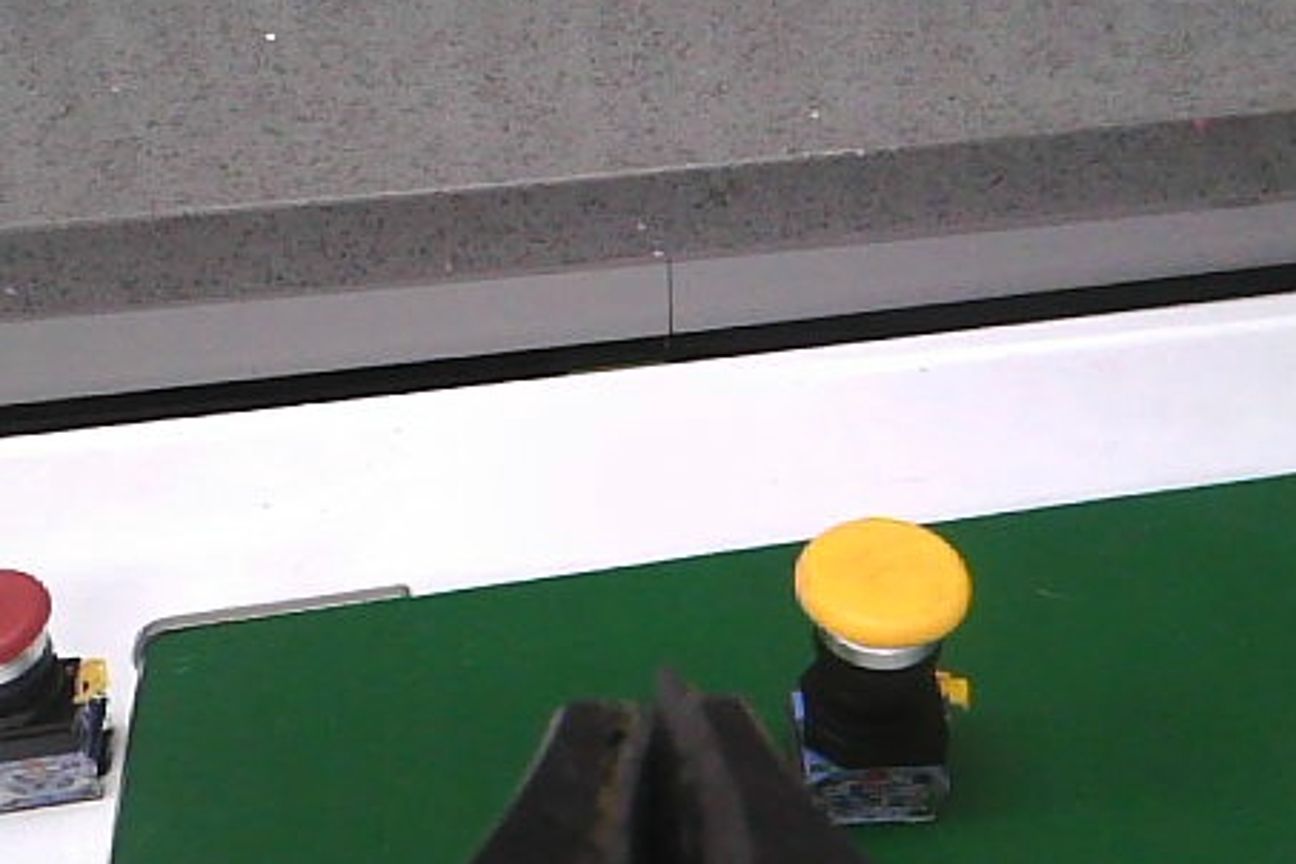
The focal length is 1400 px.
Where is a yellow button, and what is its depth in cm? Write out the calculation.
Position in the image: (879, 582)
Opposite edges: (796, 583), (971, 583)
Size in pixels = 971 − 796 = 175 px
Real size ≈ 4.0 cm
Distance = focal length × real size / size in pixels = 1400 × 4.0 / 175 = 32.0 cm
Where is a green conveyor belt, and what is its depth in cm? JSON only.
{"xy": [1260, 730], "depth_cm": 36.4}
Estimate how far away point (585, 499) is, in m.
0.54
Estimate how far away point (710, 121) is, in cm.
56.4
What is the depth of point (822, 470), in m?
0.55
